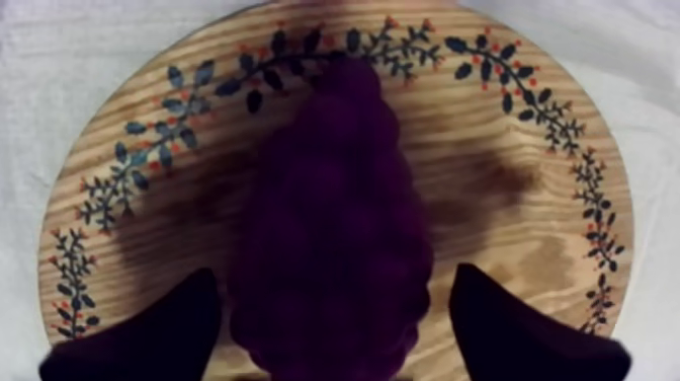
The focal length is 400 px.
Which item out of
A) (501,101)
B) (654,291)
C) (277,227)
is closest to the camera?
(277,227)

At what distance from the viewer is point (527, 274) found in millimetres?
168

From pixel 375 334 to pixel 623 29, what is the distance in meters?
0.168

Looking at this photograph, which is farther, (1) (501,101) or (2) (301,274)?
(1) (501,101)

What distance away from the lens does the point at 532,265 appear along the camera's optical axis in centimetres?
16.7

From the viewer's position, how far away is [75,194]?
121mm

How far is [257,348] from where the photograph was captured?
11.7 cm

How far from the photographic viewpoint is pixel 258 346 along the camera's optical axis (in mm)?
116

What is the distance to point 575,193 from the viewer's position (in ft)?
0.509

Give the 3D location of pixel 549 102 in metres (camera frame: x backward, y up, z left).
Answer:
(-0.139, 0.035, -0.079)

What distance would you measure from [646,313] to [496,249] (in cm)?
15.6

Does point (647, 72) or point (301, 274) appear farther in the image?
point (647, 72)

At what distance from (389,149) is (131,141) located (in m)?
0.087

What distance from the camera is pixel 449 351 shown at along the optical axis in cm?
17.6

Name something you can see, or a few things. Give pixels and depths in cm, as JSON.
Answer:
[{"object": "round wooden board", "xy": [507, 152], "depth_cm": 14.5}]

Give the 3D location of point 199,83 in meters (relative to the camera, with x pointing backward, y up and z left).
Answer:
(-0.118, 0.035, 0.049)

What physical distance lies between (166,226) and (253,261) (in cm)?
4.7

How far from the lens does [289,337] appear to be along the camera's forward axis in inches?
4.40
